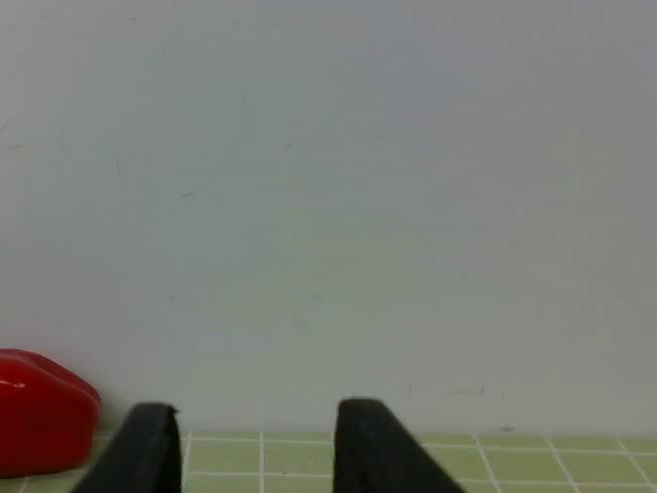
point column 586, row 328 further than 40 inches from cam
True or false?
false

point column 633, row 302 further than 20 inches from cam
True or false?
true

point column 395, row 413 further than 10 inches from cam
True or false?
true

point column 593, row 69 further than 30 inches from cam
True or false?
false

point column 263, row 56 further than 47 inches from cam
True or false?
false

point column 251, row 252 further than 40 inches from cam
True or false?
false

